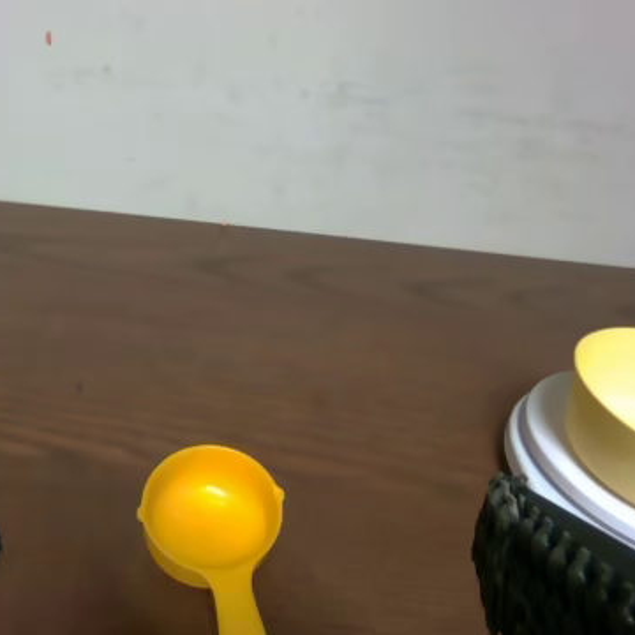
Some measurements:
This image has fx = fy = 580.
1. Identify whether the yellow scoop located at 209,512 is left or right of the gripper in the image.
Measured against the claw, the yellow scoop located at 209,512 lies left.
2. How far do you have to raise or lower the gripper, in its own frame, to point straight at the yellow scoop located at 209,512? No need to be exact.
In the gripper frame, the vertical correction needed to align with the yellow scoop located at 209,512 is 14 centimetres down.
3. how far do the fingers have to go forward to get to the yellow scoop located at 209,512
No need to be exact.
Ignoring sideways offset, the yellow scoop located at 209,512 is ahead of the fingertips along the gripper's pointing direction by 15 centimetres.
